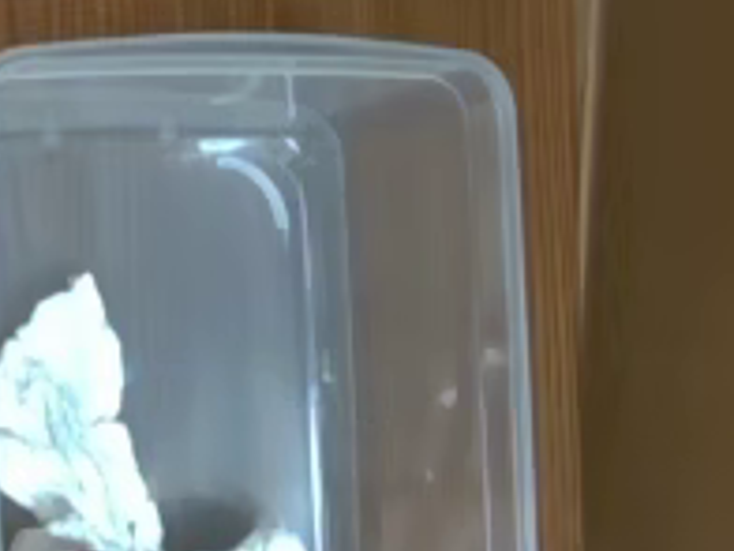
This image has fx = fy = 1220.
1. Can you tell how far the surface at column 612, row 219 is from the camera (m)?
0.631m
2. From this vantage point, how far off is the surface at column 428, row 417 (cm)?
44.7cm
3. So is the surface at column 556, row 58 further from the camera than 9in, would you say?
Yes
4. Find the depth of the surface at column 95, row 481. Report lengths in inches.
15.8in
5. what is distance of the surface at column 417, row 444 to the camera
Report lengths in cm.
45.4cm
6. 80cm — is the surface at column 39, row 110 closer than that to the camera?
Yes
